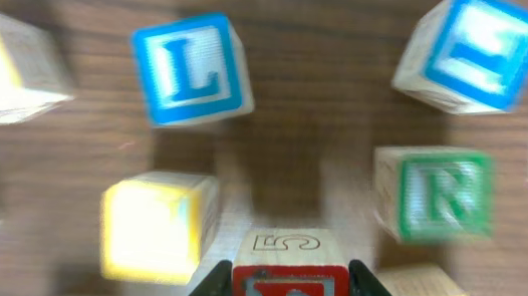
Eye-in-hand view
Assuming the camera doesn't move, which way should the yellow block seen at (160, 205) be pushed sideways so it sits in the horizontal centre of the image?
right

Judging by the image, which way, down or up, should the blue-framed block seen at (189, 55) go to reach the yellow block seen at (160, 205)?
down

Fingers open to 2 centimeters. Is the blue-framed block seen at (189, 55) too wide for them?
Yes.

